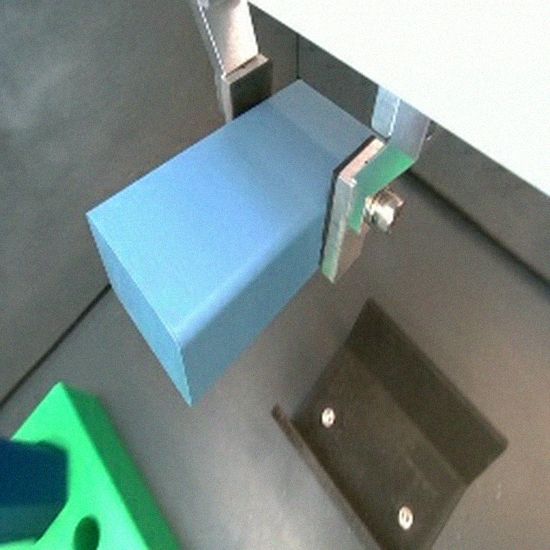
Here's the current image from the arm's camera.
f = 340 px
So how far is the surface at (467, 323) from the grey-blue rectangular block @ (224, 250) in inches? 10.4in.
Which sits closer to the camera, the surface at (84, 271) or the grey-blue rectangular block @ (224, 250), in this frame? The grey-blue rectangular block @ (224, 250).
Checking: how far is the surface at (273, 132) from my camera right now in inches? 5.5in.
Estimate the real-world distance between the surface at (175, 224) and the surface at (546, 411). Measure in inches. 11.9in.
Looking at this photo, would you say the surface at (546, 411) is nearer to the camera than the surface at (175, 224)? No.
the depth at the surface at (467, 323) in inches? 11.5in.
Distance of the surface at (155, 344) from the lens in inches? 4.6in.
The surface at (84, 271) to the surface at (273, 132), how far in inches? 11.1in.
